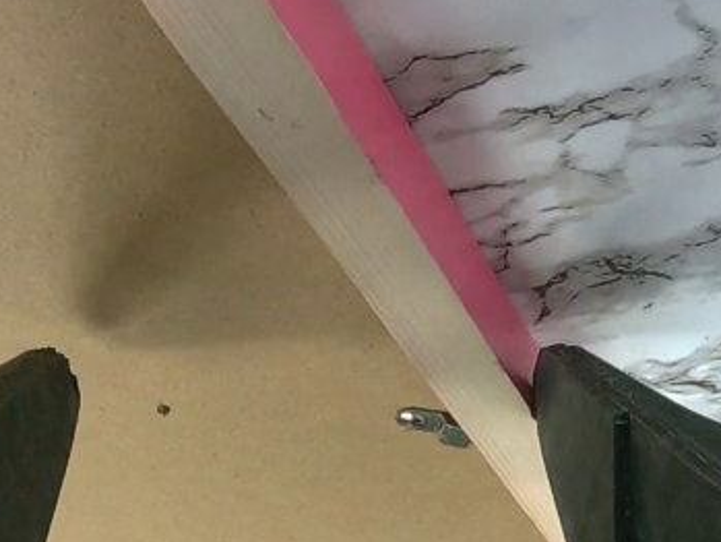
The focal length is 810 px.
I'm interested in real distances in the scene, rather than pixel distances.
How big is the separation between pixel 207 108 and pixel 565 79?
56 millimetres

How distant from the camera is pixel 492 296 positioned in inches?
5.83

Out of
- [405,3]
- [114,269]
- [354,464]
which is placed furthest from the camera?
[354,464]

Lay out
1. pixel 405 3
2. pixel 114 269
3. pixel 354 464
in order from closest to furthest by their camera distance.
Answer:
1. pixel 405 3
2. pixel 114 269
3. pixel 354 464

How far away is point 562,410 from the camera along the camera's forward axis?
0.14 metres

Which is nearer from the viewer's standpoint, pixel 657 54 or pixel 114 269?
pixel 657 54

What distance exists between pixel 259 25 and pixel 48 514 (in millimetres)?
88

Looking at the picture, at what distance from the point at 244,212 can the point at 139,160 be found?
2.0cm

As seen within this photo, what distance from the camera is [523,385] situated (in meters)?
0.15

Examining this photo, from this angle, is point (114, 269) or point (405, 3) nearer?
point (405, 3)

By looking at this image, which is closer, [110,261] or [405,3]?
[405,3]

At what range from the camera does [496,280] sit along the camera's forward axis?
152 millimetres

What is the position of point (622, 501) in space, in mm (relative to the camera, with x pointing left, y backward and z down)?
(-35, -108, 30)

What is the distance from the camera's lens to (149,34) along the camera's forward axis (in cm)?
12.1

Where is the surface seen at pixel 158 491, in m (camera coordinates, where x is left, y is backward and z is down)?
(0.054, -0.214, 0.058)

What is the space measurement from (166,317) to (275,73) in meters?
0.07

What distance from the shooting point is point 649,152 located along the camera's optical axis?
0.13 m

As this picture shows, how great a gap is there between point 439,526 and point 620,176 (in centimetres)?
11.7

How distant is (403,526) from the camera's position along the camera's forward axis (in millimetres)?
215

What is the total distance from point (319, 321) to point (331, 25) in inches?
2.60

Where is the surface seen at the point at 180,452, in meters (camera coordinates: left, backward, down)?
(0.045, -0.200, 0.045)

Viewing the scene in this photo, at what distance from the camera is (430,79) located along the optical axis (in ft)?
0.40

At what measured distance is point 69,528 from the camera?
9.22 inches
